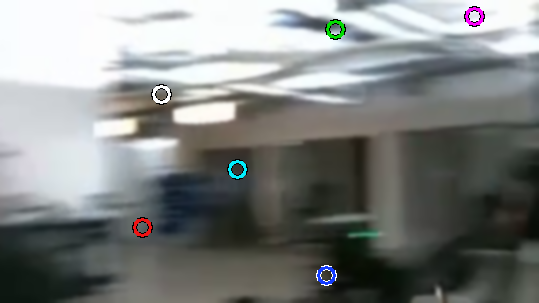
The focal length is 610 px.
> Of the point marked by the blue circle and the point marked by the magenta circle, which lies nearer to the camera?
The point marked by the blue circle
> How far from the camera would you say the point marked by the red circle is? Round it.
~5.3 meters
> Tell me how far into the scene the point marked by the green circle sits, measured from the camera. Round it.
~4.8 meters
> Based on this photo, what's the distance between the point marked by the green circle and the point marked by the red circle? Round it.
~2.3 meters
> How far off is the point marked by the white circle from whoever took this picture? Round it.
~5.5 meters
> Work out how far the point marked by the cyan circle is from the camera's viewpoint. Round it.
~5.5 meters
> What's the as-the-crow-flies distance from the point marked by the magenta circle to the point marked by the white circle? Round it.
~2.7 meters
